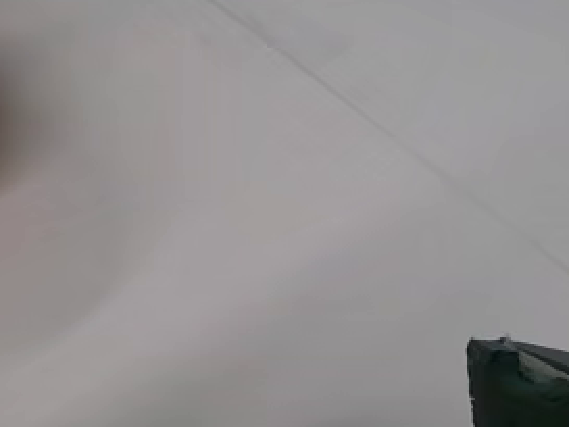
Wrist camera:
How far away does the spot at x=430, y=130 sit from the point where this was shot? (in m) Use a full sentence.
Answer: In this image, the depth of the spot at x=430, y=130 is roughly 0.395 m.
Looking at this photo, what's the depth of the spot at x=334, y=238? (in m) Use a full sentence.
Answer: By my estimate, the spot at x=334, y=238 is 0.338 m from the camera.
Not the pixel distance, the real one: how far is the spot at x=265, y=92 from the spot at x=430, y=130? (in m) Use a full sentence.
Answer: Going straight from the spot at x=265, y=92 to the spot at x=430, y=130 covers 0.077 m.
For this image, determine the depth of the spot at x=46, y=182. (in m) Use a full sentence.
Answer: The estimated depth of the spot at x=46, y=182 from the camera is 0.310 m.
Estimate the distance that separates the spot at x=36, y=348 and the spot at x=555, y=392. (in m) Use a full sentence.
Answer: The distance separating the spot at x=36, y=348 and the spot at x=555, y=392 is roughly 0.212 m.
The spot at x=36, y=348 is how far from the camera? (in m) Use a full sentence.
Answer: The z-distance from the camera to the spot at x=36, y=348 is 0.265 m.
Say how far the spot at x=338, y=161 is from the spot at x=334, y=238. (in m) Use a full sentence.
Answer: The direct distance between the spot at x=338, y=161 and the spot at x=334, y=238 works out to 0.043 m.
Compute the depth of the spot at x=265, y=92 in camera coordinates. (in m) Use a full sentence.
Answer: The z-distance from the camera to the spot at x=265, y=92 is 0.380 m.
